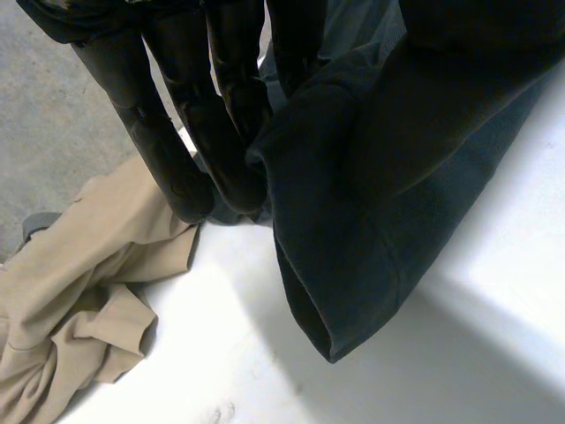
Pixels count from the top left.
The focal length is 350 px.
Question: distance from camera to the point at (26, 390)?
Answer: Roughly 24.6 cm.

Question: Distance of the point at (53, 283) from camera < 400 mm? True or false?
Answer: True.

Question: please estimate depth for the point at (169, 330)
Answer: Roughly 25.0 cm.

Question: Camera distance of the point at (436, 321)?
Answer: 15.0 cm from the camera.

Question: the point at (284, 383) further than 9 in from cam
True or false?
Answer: False.

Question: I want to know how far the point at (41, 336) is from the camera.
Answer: 23.7 cm from the camera.

